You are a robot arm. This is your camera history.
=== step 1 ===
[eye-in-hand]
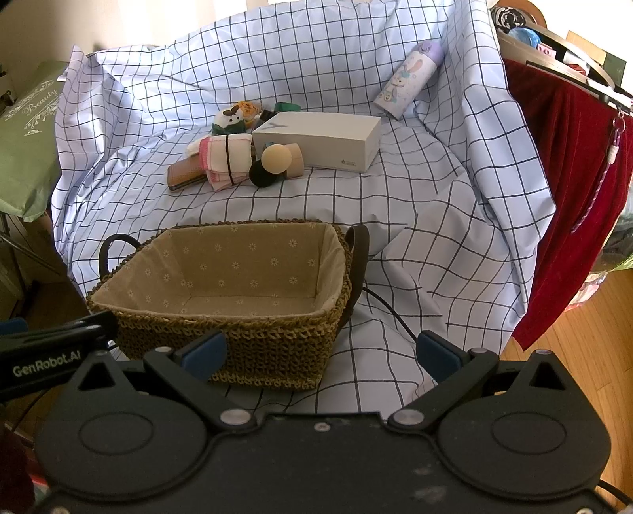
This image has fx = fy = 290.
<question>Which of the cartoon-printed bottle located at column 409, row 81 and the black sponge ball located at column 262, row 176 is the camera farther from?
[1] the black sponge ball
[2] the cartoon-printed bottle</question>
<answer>[2]</answer>
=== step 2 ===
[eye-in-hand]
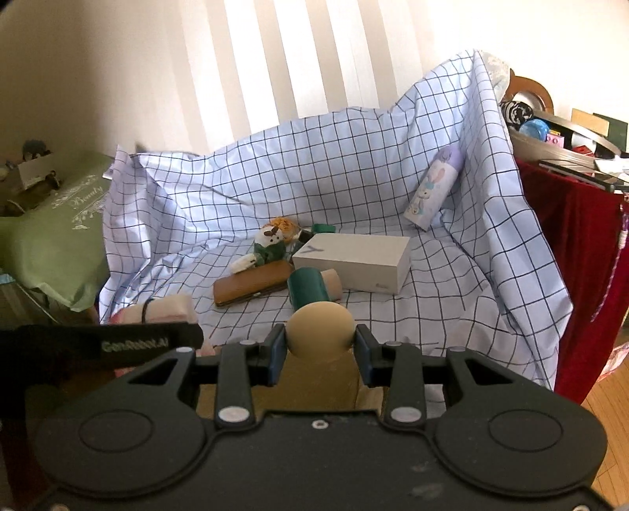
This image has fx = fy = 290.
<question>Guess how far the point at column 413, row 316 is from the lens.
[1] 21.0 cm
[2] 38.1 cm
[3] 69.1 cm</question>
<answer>[2]</answer>
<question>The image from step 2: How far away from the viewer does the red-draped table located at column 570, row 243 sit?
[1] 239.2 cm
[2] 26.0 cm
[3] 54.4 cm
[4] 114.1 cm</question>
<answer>[2]</answer>
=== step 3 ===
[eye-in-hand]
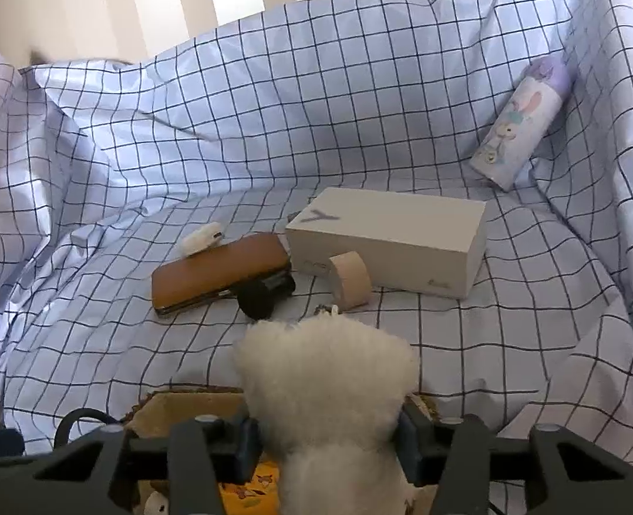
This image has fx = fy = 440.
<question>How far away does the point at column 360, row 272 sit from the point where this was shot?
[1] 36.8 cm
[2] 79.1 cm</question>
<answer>[1]</answer>
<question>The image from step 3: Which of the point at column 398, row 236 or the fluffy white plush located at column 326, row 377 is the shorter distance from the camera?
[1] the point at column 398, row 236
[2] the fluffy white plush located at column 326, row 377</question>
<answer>[2]</answer>
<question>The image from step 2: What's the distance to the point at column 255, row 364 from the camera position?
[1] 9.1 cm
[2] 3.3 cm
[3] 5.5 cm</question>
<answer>[1]</answer>
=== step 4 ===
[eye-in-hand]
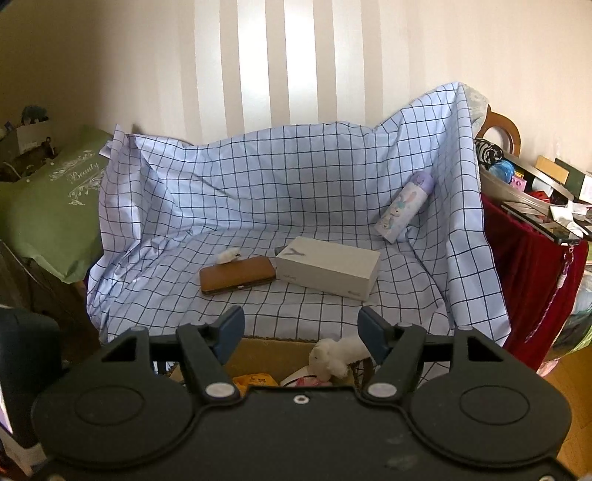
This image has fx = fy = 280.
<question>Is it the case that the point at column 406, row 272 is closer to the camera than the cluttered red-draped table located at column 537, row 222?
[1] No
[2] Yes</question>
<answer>[1]</answer>
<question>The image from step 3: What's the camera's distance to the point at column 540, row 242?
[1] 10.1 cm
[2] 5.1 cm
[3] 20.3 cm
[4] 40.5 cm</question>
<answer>[4]</answer>
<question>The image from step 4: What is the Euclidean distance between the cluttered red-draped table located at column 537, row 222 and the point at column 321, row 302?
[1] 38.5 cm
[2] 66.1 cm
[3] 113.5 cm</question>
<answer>[1]</answer>
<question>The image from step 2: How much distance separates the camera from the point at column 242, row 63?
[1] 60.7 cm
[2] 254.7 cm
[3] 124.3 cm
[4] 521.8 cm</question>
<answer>[1]</answer>
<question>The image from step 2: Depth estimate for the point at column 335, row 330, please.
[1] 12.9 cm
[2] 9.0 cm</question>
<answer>[1]</answer>
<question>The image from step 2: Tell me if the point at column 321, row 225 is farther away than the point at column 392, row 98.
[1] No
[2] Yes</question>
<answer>[1]</answer>
